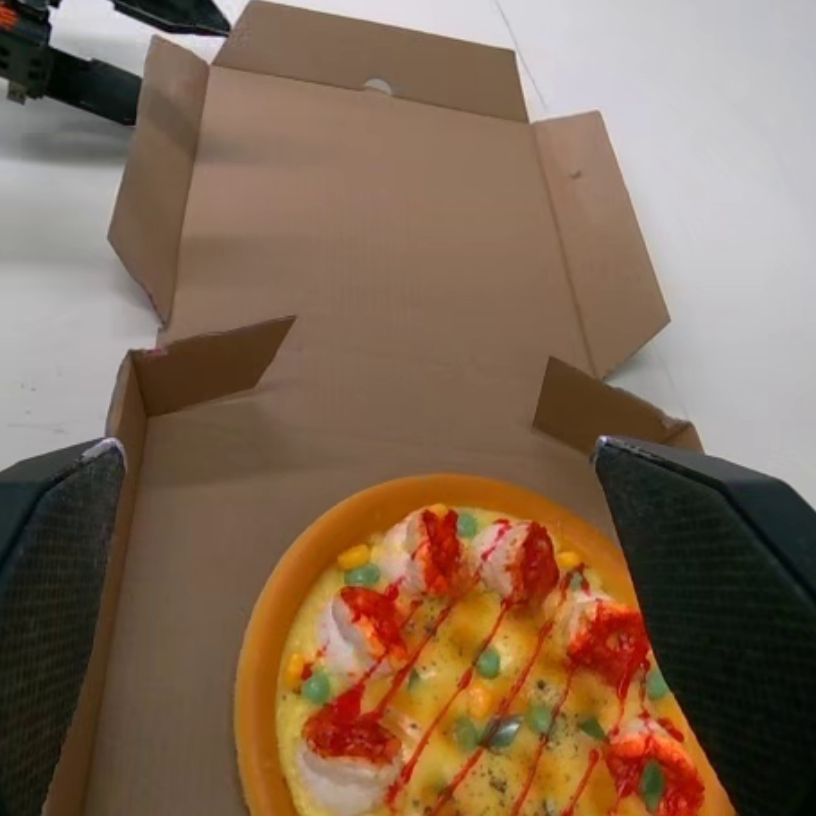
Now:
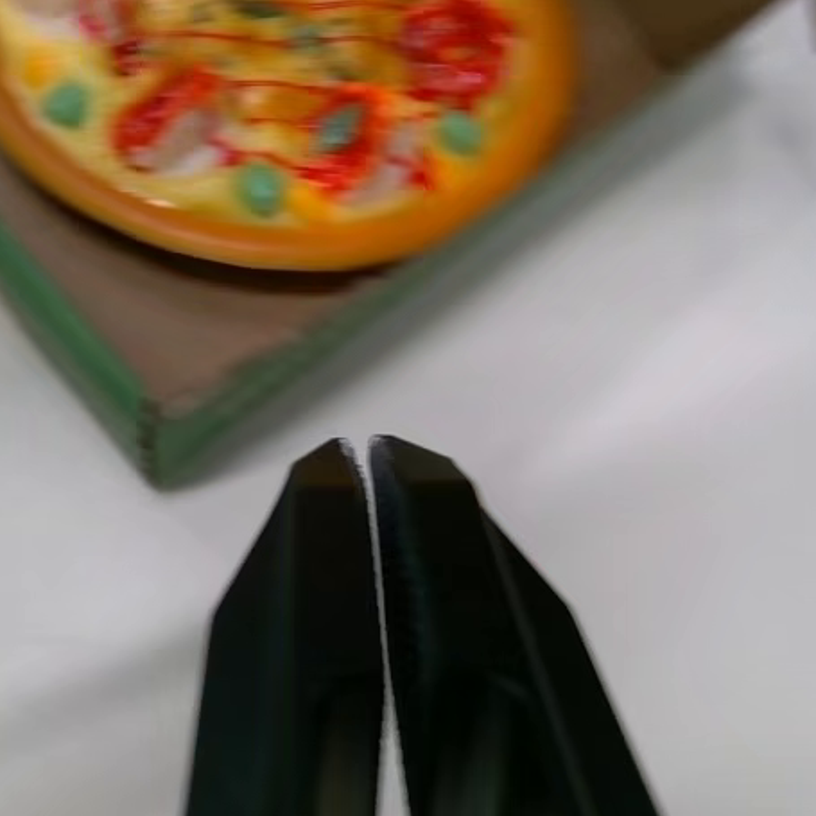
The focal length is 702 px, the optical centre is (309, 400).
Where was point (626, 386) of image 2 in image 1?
out of view
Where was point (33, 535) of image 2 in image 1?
out of view
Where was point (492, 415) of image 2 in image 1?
out of view
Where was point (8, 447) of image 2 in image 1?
out of view
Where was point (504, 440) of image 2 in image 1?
out of view
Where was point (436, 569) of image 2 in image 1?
on the gripper
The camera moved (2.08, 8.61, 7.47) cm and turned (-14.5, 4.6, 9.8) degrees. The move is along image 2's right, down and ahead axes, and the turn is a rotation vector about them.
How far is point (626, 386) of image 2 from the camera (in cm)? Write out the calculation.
Match in image 1: out of view, so can't triangulate
Depth by eye ≈ 18.8 cm
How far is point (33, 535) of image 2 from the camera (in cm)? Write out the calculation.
Match in image 1: out of view, so can't triangulate
Depth by eye ≈ 14.6 cm
